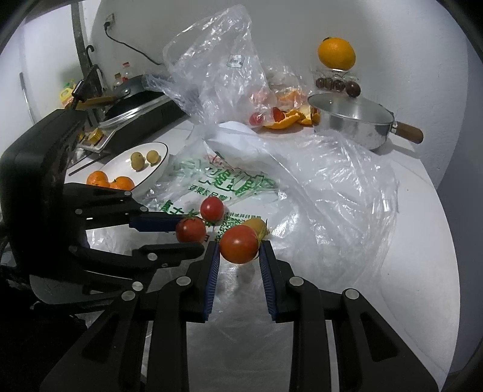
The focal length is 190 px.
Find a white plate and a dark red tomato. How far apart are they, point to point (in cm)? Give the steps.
White plate: at (118, 166), depth ~ 31.6 cm
Dark red tomato: at (190, 229), depth ~ 15.4 cm
Gap in the image plane ~ 22.2 cm
Depth gap = 31.6 - 15.4 = 16.2 cm
Total distance = sqrt(gap in the image plane**2 + depth gap**2) = sqrt(22.2**2 + 16.2**2) = 27.5 cm
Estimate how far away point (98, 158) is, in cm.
42.7
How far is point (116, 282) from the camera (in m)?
0.087
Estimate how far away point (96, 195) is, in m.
0.135
